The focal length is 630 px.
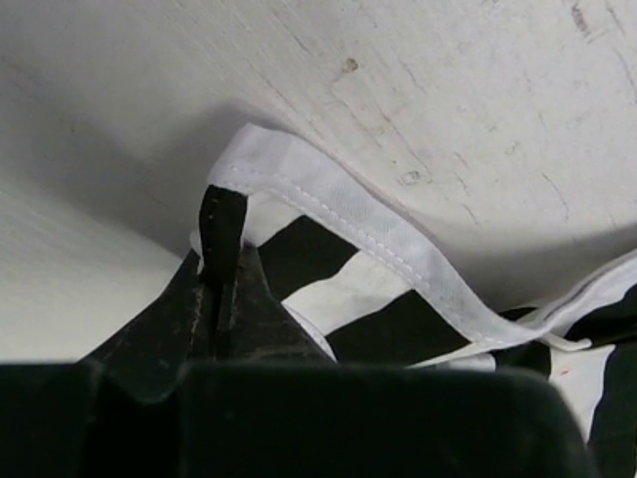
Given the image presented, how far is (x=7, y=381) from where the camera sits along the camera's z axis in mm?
33

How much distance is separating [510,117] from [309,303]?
0.07 metres

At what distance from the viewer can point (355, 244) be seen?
0.463 feet

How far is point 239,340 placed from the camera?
0.09 metres

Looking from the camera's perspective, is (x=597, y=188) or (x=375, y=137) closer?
(x=375, y=137)

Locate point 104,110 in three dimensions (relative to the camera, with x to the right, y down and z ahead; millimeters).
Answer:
(-39, -23, 109)

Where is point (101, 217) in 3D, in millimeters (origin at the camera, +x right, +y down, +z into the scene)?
(-47, -5, 131)

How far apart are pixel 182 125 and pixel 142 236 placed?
0.112 ft

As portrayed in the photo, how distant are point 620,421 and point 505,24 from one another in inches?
7.19

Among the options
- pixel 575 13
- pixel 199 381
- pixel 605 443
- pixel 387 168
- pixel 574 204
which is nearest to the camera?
pixel 199 381

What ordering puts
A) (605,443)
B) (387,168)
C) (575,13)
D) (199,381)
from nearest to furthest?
(199,381), (575,13), (387,168), (605,443)

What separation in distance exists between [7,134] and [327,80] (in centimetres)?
6.0

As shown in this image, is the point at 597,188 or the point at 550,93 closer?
the point at 550,93

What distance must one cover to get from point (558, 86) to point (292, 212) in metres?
0.06

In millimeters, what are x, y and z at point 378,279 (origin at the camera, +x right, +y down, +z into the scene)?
(14, 10, 155)

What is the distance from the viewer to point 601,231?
0.536 feet

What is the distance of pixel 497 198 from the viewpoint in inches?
5.77

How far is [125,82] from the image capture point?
0.10 metres

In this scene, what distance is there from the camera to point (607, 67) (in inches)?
4.76

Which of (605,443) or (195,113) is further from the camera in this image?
(605,443)

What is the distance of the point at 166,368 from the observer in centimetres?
7.7

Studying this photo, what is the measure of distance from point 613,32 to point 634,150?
35 mm

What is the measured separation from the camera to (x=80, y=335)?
0.17 metres
